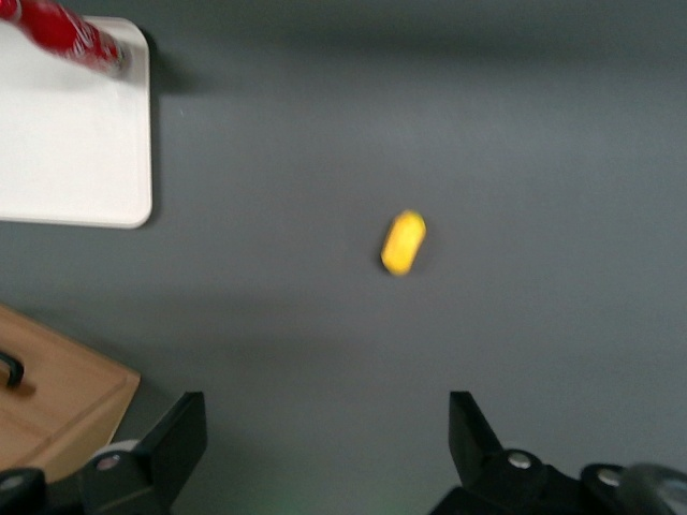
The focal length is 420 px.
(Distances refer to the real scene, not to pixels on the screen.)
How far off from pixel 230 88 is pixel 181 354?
0.385m

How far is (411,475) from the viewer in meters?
0.648

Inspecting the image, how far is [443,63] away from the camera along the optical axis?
53.9cm

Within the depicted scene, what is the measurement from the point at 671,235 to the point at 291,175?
543 millimetres

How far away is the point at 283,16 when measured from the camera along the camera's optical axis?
52.8 centimetres

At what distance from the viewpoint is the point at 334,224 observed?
576 mm

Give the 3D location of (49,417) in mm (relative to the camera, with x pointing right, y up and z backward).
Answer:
(-347, -186, -477)

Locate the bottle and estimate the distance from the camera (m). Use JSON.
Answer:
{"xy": [70, 32], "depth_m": 0.425}

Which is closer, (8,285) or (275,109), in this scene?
(275,109)

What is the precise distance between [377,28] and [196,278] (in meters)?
0.417

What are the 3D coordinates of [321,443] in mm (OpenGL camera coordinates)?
(-42, -287, -637)

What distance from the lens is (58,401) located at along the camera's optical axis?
1.645 ft

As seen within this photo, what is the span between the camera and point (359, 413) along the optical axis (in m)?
0.629

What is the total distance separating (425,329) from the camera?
0.606 m

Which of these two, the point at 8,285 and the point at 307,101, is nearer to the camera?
the point at 307,101

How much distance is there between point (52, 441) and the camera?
45.5cm

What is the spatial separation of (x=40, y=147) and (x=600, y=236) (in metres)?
0.784
